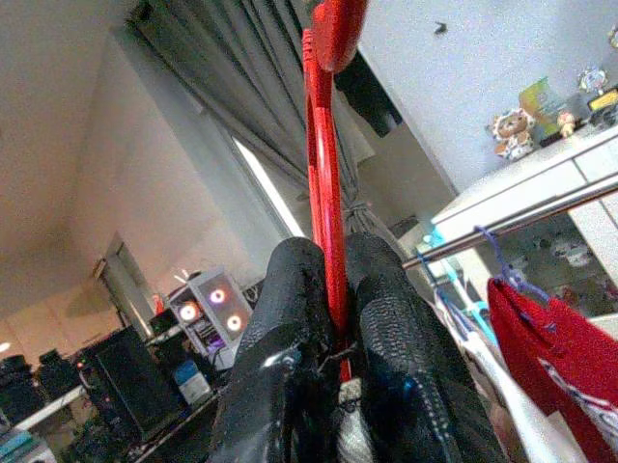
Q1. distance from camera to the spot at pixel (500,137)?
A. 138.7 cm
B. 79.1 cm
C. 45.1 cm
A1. A.

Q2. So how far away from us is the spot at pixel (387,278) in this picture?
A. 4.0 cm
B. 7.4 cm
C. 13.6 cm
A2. B.

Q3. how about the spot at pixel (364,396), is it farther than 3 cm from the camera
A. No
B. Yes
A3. B.

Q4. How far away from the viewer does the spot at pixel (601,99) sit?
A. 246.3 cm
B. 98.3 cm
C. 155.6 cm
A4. B.

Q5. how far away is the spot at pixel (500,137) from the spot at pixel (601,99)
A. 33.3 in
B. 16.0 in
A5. B.

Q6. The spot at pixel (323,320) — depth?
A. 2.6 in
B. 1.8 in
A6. A.

